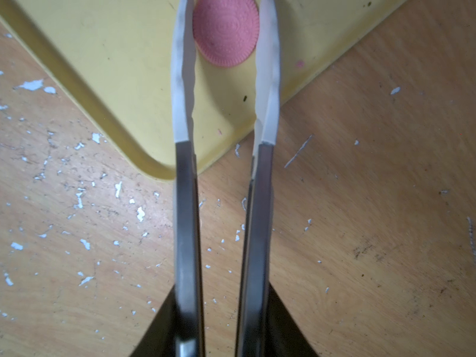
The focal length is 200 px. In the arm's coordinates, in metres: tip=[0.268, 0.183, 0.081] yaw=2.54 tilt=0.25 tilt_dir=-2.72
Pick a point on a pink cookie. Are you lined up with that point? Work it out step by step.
Pink cookie: at (226, 20)
Where the gripper would land: (206, 219)
Error right in the image ~ 0.011 m
Error up in the image ~ 0.130 m
Image right, in the arm's axes = (cos(yaw), sin(yaw)) = (cos(2.54), sin(2.54)) = (-0.824, 0.566)
Image up, in the arm's axes = (-sin(yaw), cos(yaw)) = (-0.566, -0.824)
Move = error right * image right + error up * image up = 0.011 * (-0.824, 0.566) + 0.130 * (-0.566, -0.824) = (-0.083, -0.101) m
New position = tip + move = (0.268, 0.183) + (-0.083, -0.101) = (0.185, 0.082) m
Length of the move = sqrt((-0.083)**2 + (-0.101)**2) = 0.131 m
Lined up (within 0.02 m)? 0.131 >= 0.02, so no
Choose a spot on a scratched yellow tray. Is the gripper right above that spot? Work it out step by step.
Scratched yellow tray: at (101, 43)
Where the gripper would land: (206, 219)
Error right in the image ~ -0.065 m
Error up in the image ~ 0.116 m
Image right, in the arm's axes = (cos(yaw), sin(yaw)) = (cos(2.54), sin(2.54)) = (-0.824, 0.566)
Image up, in the arm's axes = (-sin(yaw), cos(yaw)) = (-0.566, -0.824)
Move = error right * image right + error up * image up = -0.065 * (-0.824, 0.566) + 0.116 * (-0.566, -0.824) = (-0.012, -0.132) m
New position = tip + move = (0.268, 0.183) + (-0.012, -0.132) = (0.256, 0.051) m
Length of the move = sqrt((-0.012)**2 + (-0.132)**2) = 0.133 m
Lined up (within 0.02 m)? 0.133 >= 0.02, so no
